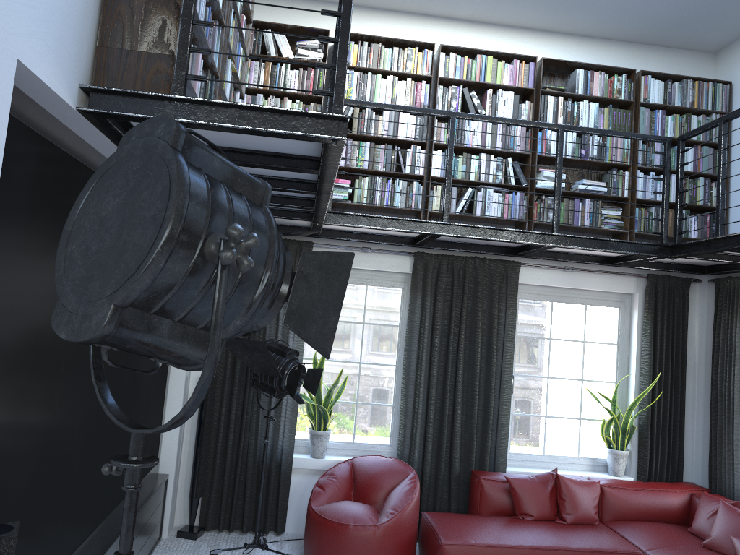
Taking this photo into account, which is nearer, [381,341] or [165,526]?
[165,526]

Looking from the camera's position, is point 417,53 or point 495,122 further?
point 417,53

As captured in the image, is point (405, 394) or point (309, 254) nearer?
point (309, 254)

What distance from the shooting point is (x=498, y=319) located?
550 centimetres

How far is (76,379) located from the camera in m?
2.85

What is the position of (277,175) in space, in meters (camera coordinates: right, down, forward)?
(-0.49, -0.41, 3.41)

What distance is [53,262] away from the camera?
2466 millimetres

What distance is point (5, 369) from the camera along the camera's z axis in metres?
2.14

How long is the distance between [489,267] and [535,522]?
2033mm

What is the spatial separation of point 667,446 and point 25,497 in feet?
16.4

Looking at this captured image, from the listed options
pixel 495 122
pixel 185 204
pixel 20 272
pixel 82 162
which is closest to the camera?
pixel 185 204

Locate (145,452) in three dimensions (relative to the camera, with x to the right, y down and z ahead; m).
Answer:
(-1.54, 1.37, 4.38)

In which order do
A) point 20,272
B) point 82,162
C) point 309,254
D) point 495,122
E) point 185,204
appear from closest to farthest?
point 185,204, point 309,254, point 20,272, point 82,162, point 495,122

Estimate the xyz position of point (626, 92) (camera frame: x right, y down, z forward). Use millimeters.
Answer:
(2249, -1402, 5622)

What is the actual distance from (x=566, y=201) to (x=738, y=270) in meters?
1.50

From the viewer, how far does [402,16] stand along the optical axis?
18.8 ft

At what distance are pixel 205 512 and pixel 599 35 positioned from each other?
5.34 meters

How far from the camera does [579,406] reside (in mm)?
5720

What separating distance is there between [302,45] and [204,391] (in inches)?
189

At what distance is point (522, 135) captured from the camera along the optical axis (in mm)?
5474

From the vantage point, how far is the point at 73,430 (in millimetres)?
2871

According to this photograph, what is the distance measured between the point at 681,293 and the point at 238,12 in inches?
172

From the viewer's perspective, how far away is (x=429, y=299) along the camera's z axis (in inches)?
213
